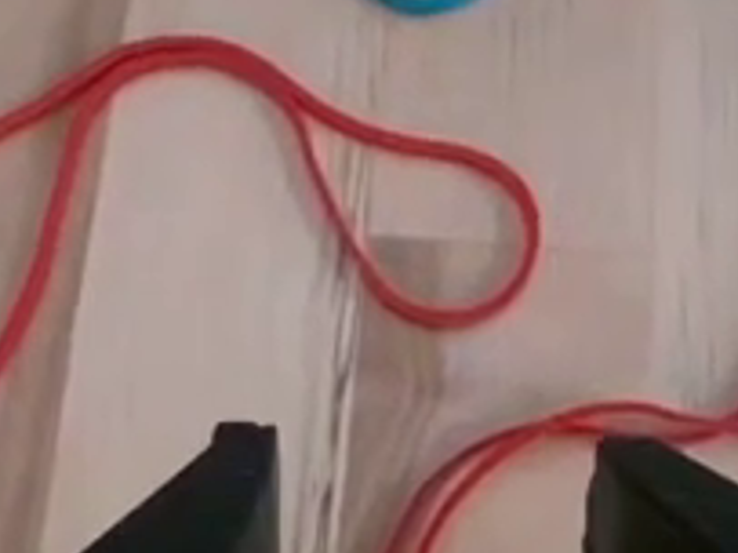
> What distance is the spot at (219, 27) from the camera at?
a. 19.5 cm b. 12.2 cm c. 31.2 cm d. 50.0 cm
a
> What's the distance from my viewpoint to the spot at (550, 260)?
a. 28.2 cm b. 18.1 cm
b
> Compute the depth of the spot at (667, 321) in camera coordinates.
a. 38.2 cm b. 17.8 cm c. 175.7 cm d. 81.9 cm
b
> How far away from the viewer does the spot at (619, 132) sit?
a. 13.0 cm b. 9.1 cm c. 18.7 cm
c
> Camera distance of the spot at (212, 532)?
a. 8.1 cm b. 13.8 cm
a
> Under 35 cm from the camera, the spot at (343, 496)?
a. No b. Yes
b
> The spot at (158, 183) — depth?
a. 18.8 cm b. 9.5 cm
a
